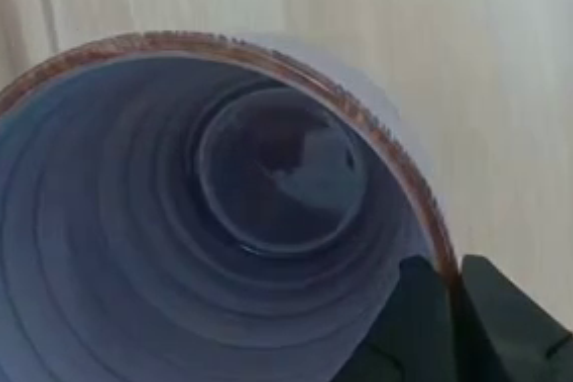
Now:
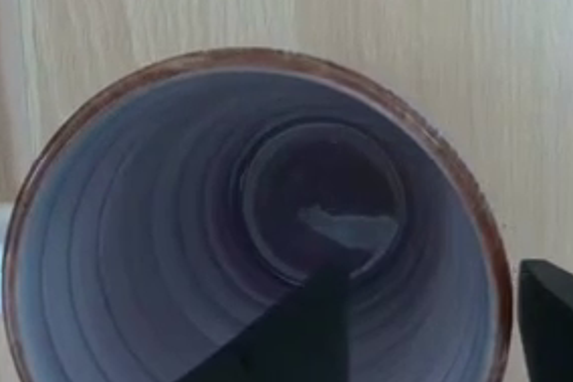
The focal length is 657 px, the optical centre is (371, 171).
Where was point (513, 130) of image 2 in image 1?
[506, 155]
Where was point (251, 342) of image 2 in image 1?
on the gripper
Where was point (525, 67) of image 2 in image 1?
[508, 97]
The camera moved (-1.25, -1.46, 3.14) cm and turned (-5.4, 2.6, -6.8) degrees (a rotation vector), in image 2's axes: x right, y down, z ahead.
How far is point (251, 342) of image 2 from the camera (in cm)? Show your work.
Match in image 1: it moves with the camera, so can't triangulate
Depth ~ 7.5 cm
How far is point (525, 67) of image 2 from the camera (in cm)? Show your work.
Match in image 1: (508, 97)
Lens distortion: small
Without the rotation = (508, 97) rotated by (5.4, -2.6, 6.8) degrees = (490, 50)
Shift in x = 490 - 525 = -35 px
Pixels from centre = 490 - 371 = 119 px
Depth = (focal length * move right - pixels from centre * move ahead) / shift = (657 * (-1.25) - 119 * 3.14) / (-35) = (-821.25 - 373.66) / (-35) = -1194.91 / (-35) = 34.1 cm
